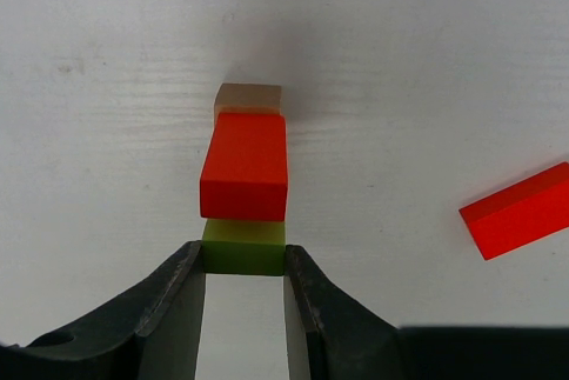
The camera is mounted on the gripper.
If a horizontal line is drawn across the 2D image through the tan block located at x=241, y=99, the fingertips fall below it.
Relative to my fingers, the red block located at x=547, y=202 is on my right.
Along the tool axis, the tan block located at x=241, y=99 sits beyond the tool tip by 56mm.
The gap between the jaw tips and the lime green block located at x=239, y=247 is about 13mm.
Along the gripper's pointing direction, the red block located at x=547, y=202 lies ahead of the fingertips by 43mm.
